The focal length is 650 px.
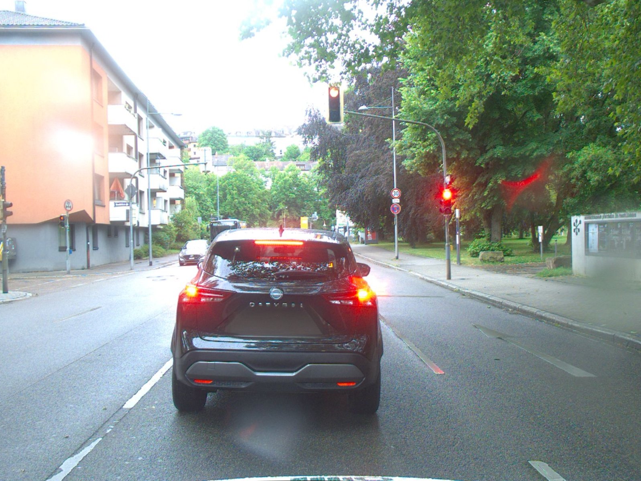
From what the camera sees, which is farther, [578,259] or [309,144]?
[309,144]

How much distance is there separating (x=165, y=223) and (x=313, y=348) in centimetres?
5169

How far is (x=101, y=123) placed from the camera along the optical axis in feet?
121

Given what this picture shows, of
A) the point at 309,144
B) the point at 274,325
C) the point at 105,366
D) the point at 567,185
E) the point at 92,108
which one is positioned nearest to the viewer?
the point at 274,325

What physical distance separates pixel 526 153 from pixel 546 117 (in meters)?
6.83

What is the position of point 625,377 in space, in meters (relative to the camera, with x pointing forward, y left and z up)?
(7.42, -3.47, -1.48)

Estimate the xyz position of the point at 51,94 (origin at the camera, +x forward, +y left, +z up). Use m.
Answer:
(32.95, 13.82, 7.15)

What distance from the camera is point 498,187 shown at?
33.3m

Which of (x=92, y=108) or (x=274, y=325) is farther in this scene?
(x=92, y=108)

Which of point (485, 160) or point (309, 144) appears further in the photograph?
point (309, 144)

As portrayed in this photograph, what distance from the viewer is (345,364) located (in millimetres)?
5008

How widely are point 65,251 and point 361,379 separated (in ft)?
104

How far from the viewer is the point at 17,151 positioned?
32810 millimetres

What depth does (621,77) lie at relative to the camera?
14536 millimetres

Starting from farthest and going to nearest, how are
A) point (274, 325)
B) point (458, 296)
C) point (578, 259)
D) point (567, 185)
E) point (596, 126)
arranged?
point (567, 185) > point (596, 126) > point (578, 259) > point (458, 296) > point (274, 325)

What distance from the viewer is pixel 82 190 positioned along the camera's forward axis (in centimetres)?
3315

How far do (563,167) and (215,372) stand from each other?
1178 inches

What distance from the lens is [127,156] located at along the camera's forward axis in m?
43.9

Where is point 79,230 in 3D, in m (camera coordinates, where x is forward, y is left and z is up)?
(34.39, 12.91, 0.51)

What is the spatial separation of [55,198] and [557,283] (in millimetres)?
25099

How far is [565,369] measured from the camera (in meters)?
7.93

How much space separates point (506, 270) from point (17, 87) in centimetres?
2545

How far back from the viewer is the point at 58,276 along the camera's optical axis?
31.1m
